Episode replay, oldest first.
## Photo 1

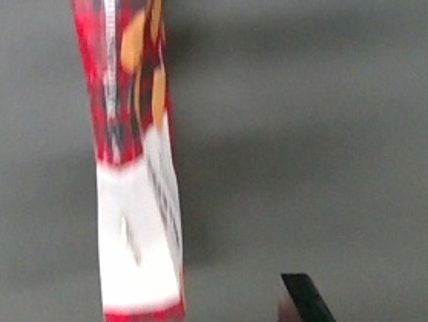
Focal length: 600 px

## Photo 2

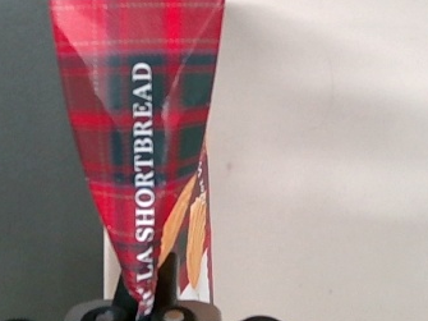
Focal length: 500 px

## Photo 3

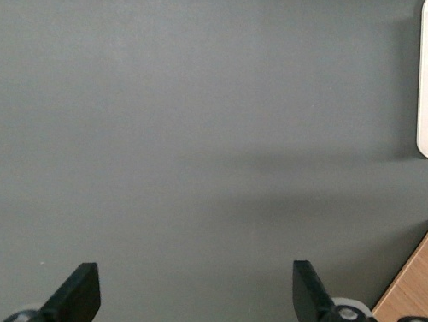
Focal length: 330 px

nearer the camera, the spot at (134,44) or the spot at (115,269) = the spot at (134,44)
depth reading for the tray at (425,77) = 51.4 centimeters
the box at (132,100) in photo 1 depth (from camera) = 26.4 centimeters
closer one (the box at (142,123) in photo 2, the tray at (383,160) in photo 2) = the box
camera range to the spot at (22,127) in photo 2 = 27.0 centimeters
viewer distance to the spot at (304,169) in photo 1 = 39.4 centimeters
